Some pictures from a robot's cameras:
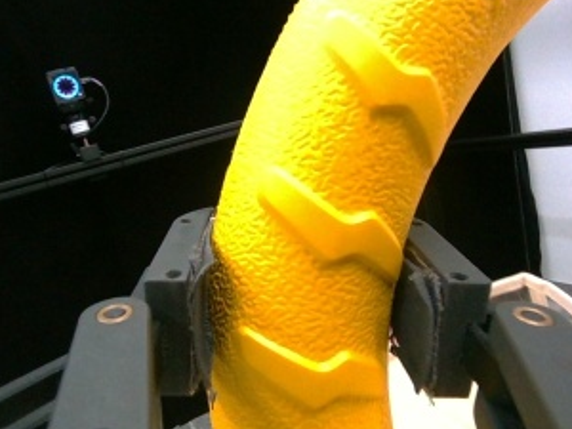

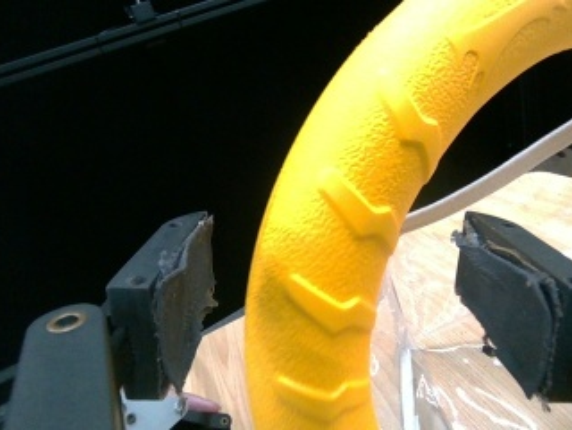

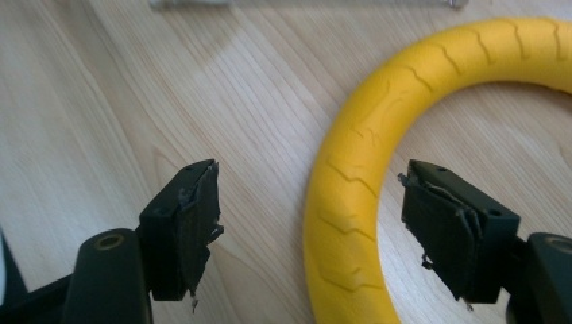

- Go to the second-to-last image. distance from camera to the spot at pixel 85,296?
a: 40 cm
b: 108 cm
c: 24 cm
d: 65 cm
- b
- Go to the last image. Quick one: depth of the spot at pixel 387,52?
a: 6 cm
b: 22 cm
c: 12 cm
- b
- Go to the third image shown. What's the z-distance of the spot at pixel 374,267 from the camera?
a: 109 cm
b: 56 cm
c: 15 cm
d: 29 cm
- c
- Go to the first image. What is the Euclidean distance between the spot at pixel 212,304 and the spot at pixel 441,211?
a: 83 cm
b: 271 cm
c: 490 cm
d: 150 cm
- d
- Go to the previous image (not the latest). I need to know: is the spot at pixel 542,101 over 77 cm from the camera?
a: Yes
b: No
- a
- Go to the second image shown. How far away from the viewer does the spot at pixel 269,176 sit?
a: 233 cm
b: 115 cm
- b
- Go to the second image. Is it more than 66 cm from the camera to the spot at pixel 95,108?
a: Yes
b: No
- a
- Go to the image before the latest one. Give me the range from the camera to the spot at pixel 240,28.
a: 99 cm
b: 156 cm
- a
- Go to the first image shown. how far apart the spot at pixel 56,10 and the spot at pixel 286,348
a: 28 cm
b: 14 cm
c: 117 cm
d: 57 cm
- c
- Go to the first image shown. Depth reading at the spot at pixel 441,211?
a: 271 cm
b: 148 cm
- b
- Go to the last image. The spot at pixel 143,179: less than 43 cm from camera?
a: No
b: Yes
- b
